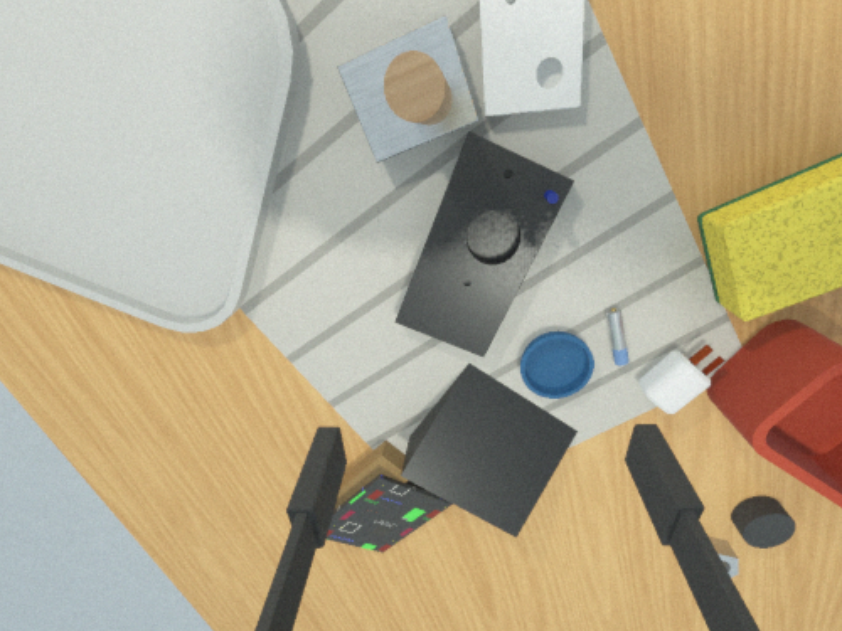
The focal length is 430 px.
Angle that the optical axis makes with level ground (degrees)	67 deg
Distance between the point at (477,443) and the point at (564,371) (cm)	9 cm
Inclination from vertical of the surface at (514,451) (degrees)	62 deg
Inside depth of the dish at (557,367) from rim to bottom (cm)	1 cm
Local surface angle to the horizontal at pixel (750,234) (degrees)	0 deg
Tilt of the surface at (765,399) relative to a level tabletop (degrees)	90 deg
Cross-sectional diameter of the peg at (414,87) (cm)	3 cm
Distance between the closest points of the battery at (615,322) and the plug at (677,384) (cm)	2 cm
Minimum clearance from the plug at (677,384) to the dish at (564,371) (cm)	4 cm
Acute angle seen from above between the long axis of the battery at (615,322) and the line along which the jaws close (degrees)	74 deg
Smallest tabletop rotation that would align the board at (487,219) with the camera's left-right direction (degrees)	69 deg
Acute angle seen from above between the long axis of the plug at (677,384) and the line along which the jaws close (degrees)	51 deg
